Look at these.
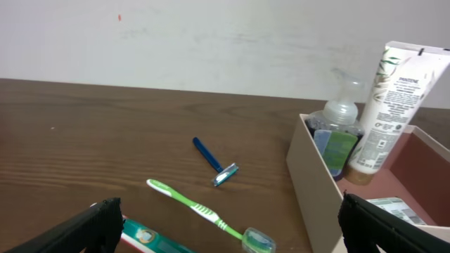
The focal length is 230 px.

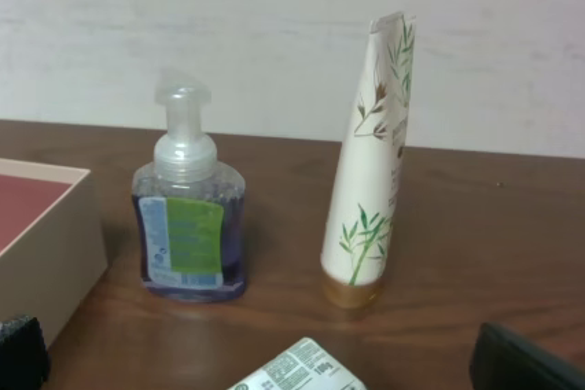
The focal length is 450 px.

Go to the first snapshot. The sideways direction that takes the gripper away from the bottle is left.
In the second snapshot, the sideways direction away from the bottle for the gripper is right.
